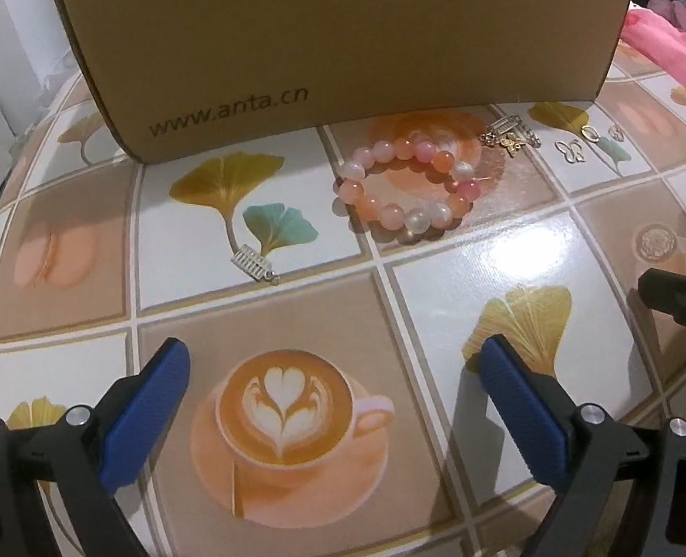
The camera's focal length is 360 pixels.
In terms of distance from the camera, does the spot at pixel x=427, y=385 exceed the spot at pixel x=128, y=235? No.
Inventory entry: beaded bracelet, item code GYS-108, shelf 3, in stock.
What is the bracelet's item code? The bracelet's item code is GYS-108.
The spot at pixel x=637, y=239 and the spot at pixel x=128, y=235: distance? Roughly 23.3 centimeters.
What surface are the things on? A table with a tile-patterned cover
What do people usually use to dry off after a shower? A towel
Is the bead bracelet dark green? No, it's pink and orange.
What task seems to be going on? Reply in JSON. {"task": "handling beaded jewelry and small metal charms on a table"}
Please tell me the depth of the spot at pixel x=244, y=144 as seen from the camera. Roughly 16.1 centimeters.
How far is the spot at x=343, y=26 from me, looking through this camera? Roughly 12.1 centimeters.
